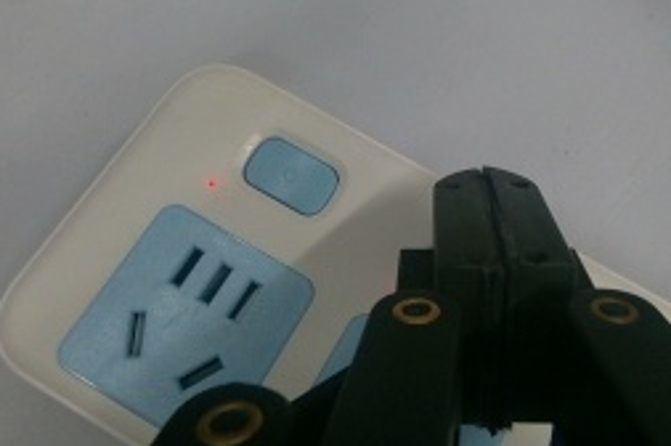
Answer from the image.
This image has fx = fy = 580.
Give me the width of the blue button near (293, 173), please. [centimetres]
1.2 centimetres
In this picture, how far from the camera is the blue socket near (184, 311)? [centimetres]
10.4 centimetres
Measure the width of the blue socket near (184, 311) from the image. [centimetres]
3.4 centimetres
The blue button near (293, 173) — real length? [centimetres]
1.8 centimetres
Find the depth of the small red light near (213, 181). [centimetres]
11.2 centimetres
